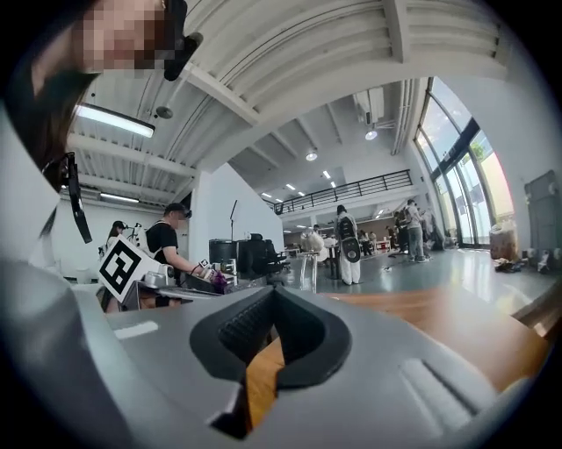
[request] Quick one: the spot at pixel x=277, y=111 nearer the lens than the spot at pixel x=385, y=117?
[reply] yes
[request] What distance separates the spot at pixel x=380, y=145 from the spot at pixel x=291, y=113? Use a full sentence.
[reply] distance from the spot at pixel x=380, y=145 to the spot at pixel x=291, y=113 is roughly 6.66 metres
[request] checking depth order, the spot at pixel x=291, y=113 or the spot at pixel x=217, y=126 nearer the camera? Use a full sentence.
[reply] Between the spot at pixel x=217, y=126 and the spot at pixel x=291, y=113, the nearer to the camera turns out to be the spot at pixel x=291, y=113.
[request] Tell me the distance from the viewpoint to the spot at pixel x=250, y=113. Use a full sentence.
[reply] The camera is separated from the spot at pixel x=250, y=113 by 1.38 metres.
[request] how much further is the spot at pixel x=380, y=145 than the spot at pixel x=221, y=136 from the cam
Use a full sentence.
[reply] The offset in depth of the spot at pixel x=380, y=145 relative to the spot at pixel x=221, y=136 is 3.21 metres.
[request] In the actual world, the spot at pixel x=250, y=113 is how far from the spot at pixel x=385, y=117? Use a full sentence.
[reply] Between the spot at pixel x=250, y=113 and the spot at pixel x=385, y=117, the distance is 5.81 metres.
